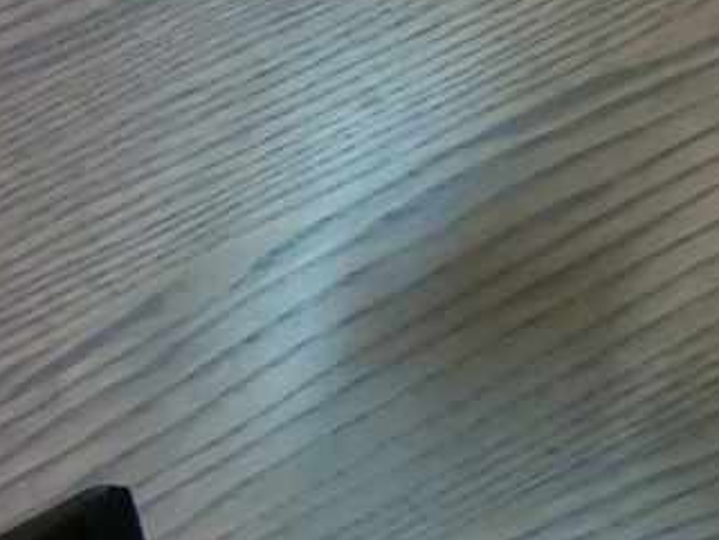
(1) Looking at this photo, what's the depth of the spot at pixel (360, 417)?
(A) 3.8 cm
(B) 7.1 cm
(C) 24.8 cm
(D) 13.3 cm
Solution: (C)
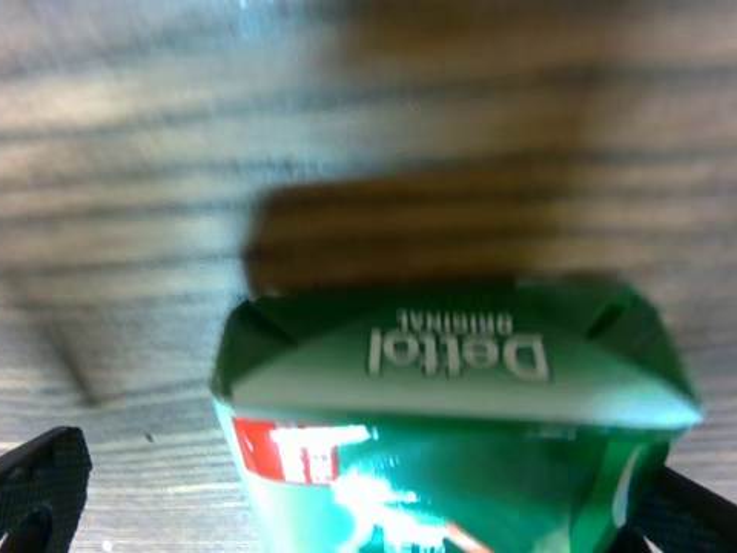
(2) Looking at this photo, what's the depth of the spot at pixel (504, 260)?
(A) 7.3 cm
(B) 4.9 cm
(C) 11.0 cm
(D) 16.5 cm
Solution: (A)
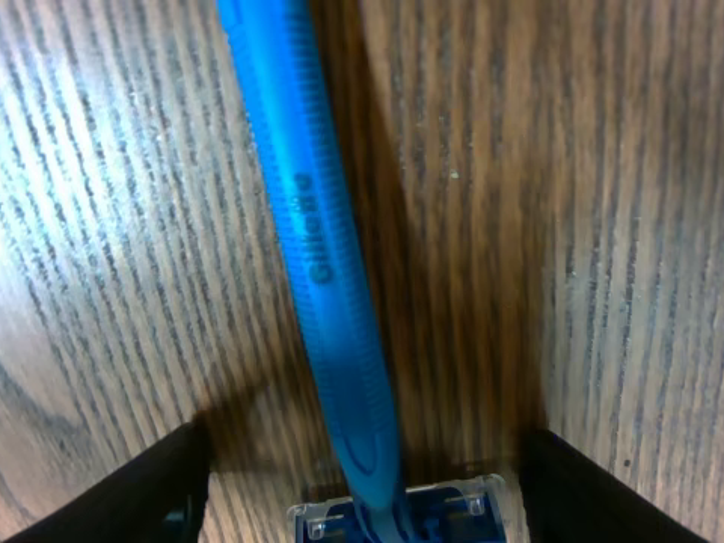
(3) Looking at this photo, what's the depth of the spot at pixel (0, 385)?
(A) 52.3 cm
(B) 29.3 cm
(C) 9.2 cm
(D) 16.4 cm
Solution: (C)
